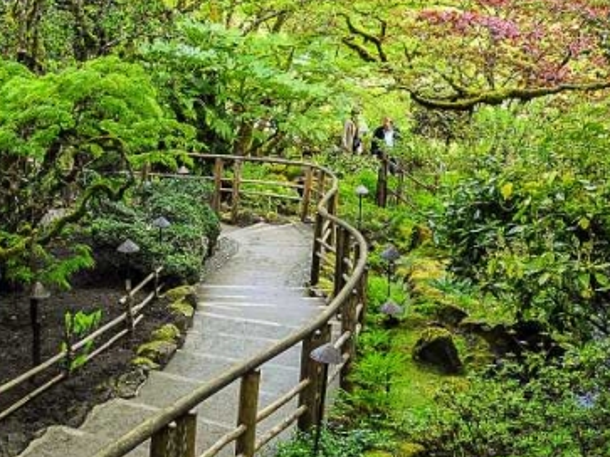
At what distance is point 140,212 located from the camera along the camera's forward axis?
12777mm

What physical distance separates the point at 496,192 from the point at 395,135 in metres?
12.8

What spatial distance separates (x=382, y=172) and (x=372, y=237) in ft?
9.31

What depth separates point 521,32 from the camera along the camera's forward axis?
14.5 m

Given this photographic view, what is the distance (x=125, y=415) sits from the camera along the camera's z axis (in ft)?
26.1

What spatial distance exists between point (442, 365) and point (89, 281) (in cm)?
493

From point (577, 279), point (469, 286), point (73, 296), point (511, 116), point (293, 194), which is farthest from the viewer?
point (293, 194)

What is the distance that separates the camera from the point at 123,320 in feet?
32.3

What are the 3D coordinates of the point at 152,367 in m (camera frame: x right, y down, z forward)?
(-1.57, 1.39, 9.01)

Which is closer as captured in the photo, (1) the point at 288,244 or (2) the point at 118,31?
(2) the point at 118,31

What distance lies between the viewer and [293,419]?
21.9 feet

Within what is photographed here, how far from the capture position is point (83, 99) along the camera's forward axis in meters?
7.79

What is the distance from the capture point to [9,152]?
8.73 metres

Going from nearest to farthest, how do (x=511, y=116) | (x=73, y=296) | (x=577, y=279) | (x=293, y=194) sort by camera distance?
(x=577, y=279)
(x=73, y=296)
(x=511, y=116)
(x=293, y=194)

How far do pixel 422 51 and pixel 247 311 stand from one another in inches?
277

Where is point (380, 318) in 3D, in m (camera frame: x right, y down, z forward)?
(0.82, 1.00, 10.57)

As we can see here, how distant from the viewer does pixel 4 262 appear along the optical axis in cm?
954

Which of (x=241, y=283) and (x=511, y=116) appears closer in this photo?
(x=241, y=283)

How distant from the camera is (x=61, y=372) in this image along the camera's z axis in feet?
28.6

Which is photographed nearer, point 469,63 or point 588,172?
point 588,172

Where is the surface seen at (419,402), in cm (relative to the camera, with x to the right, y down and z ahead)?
(94, 146, 805)

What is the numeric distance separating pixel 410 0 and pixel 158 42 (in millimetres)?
5089

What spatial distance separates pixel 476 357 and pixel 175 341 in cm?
317
